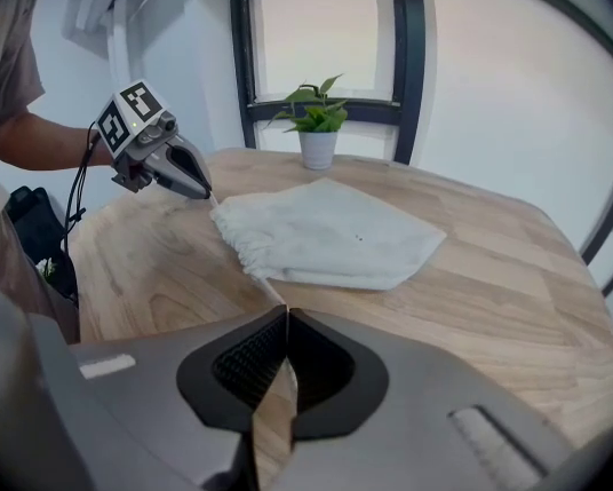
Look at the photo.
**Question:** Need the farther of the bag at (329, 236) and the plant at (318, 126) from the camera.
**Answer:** plant

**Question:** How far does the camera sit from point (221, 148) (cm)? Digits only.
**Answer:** 81.3

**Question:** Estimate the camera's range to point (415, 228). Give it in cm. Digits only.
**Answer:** 24.1

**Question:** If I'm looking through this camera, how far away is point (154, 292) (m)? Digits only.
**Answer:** 0.162

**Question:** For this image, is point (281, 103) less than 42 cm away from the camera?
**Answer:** no

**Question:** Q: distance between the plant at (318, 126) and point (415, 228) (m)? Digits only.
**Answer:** 0.300

